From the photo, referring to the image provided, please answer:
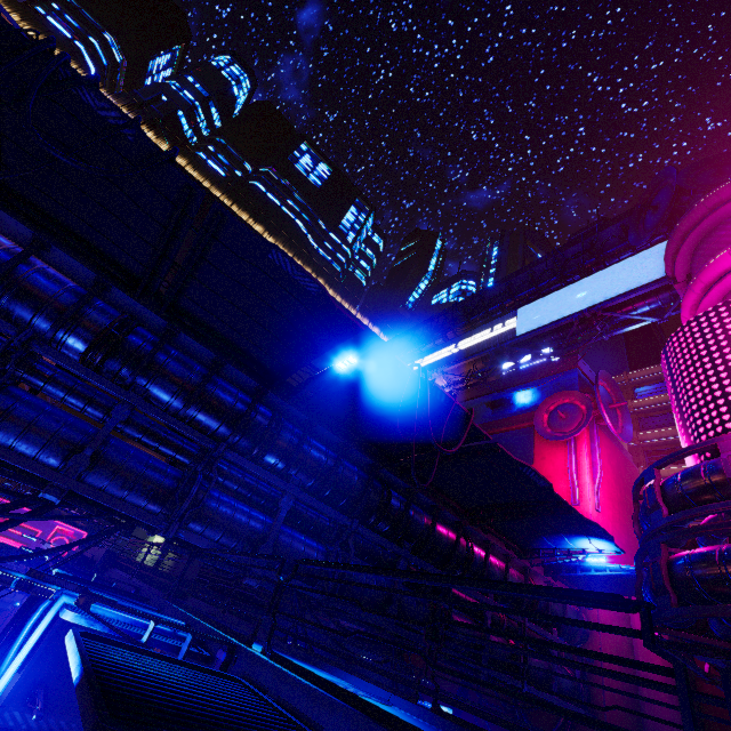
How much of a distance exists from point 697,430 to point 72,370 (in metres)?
19.8

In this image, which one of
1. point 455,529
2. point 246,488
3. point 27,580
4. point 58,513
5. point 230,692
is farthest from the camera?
point 58,513

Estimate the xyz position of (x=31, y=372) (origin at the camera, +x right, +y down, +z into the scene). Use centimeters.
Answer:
(-806, 18, 882)

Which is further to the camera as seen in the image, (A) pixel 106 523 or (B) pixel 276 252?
(A) pixel 106 523

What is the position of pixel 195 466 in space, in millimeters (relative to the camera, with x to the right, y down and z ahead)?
(-4412, 2630, 9508)

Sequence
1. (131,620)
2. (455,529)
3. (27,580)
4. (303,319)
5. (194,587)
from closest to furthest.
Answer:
(27,580)
(131,620)
(303,319)
(455,529)
(194,587)

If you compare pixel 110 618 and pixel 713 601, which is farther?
pixel 713 601

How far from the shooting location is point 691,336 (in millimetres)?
15117

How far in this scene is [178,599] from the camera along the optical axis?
16.5m

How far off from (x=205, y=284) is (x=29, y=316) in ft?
13.4

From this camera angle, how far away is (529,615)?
2.96m

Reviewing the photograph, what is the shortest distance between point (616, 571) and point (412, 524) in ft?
31.9

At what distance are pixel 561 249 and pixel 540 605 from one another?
2961 centimetres

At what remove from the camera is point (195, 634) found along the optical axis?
5.16 m

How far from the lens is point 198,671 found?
4.56 metres

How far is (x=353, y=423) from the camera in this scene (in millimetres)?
12359

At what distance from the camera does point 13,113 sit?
709 centimetres

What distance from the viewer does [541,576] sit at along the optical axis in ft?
57.2

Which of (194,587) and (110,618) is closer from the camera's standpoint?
(110,618)

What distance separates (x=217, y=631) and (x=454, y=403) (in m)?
6.96

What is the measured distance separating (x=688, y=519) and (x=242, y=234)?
1457cm

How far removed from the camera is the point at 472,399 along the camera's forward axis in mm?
37000

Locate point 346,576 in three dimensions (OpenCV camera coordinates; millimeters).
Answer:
(-577, 6455, 11195)
